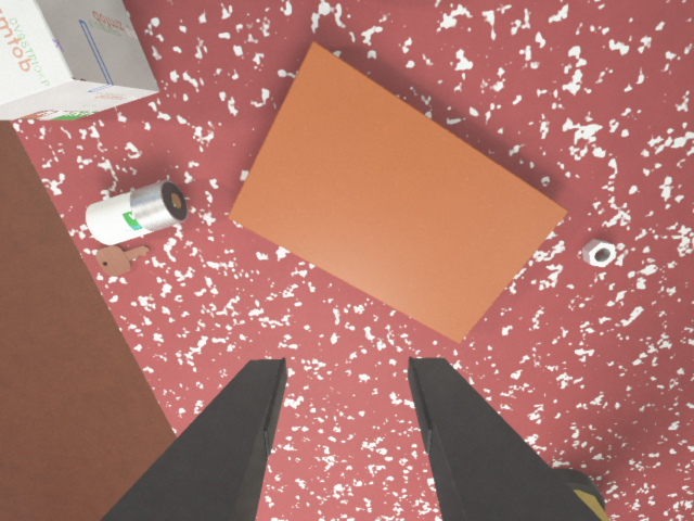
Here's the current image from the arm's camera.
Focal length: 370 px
How far off is the box at (390, 199) from whoever took this picture, in cm?
26.9 cm
How far off is the nut at (603, 256) from whoever took this picture, in cm?
30.3 cm
How far off is the battery at (137, 213) from whoever took this picture, in cm?
26.4 cm
How far off is the point at (691, 7) from whoever took this picture, in cm?
24.5 cm
How far off is the point at (106, 254) from whoever took this picture, in cm?
30.7 cm
How far off is the key at (118, 258) from whoever took this picture, in cm?
30.8 cm
